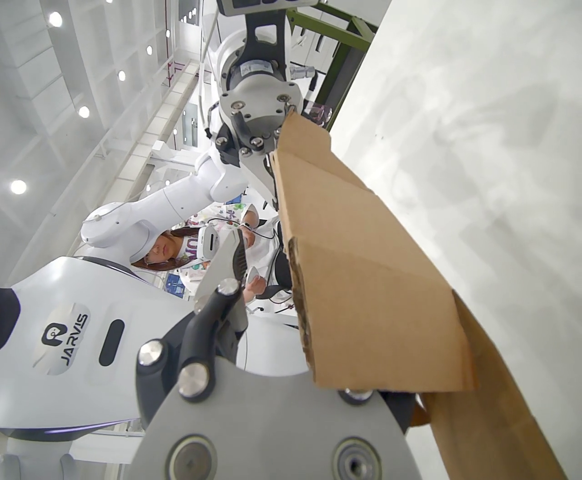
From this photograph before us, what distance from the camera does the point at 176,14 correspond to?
5328 mm

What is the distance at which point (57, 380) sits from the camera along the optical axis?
0.263m

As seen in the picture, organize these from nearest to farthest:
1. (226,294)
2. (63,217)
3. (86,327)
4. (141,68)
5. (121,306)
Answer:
(226,294)
(86,327)
(121,306)
(63,217)
(141,68)

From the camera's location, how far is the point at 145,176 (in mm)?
5426

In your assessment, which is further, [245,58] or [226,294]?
[245,58]

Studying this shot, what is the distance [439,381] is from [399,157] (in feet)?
1.065

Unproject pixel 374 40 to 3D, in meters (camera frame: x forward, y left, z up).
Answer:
(0.406, -0.180, 0.366)

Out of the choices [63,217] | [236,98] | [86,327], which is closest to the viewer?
[236,98]

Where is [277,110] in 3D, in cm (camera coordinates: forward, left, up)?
(17.4, 0.5, 9.3)

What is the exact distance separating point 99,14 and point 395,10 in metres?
6.179

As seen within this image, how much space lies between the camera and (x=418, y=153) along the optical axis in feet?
0.935

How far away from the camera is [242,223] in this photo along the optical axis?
102.7 centimetres

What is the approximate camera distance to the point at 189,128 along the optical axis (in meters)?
5.947

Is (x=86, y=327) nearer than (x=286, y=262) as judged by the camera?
Yes

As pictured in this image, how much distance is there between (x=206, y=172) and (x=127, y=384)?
404 mm

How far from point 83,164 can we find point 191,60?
4208 mm

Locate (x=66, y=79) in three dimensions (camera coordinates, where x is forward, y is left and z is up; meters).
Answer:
(3.574, 3.944, 2.643)

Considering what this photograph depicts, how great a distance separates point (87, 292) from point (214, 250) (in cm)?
62.6

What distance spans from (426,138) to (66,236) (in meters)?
5.873

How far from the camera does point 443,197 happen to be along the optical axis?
245 mm

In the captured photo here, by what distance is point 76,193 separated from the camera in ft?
13.675

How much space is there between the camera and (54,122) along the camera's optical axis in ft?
11.707
